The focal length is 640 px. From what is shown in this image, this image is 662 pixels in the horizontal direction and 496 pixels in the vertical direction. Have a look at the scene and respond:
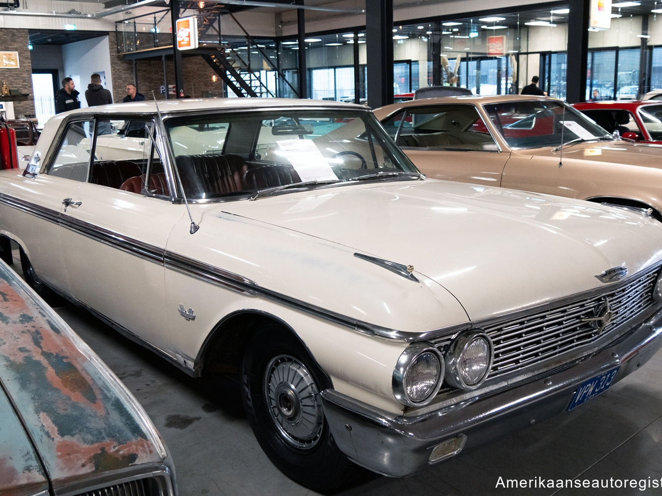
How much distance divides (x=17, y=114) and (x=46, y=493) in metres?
24.4

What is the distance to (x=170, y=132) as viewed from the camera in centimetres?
308

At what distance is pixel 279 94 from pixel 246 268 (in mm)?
22068

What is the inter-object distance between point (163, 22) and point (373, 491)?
22.2m

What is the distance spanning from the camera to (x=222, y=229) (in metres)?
2.63

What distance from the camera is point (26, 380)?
1.45 metres

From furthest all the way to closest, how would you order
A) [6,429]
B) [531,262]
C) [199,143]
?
[199,143] → [531,262] → [6,429]

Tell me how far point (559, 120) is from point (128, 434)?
5.48 m

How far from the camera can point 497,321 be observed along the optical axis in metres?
2.05

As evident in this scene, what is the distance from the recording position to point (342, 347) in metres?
2.00

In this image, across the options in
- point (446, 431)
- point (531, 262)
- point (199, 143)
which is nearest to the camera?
point (446, 431)

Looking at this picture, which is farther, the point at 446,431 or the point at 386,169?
the point at 386,169

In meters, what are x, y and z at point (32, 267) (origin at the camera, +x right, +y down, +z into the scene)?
(-1.95, 0.13, 4.18)

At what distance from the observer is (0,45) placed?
858 inches

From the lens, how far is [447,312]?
195 cm

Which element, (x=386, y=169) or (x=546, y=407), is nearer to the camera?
(x=546, y=407)

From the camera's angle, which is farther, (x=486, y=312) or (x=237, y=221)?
(x=237, y=221)

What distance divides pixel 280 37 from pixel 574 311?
24.9 metres

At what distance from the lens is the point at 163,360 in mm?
3742

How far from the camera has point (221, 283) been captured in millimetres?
2498

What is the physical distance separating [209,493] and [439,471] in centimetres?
92

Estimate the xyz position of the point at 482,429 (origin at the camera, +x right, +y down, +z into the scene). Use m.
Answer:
(0.47, 0.56, 1.99)

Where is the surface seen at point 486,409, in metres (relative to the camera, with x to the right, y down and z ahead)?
(0.49, 0.50, 2.00)
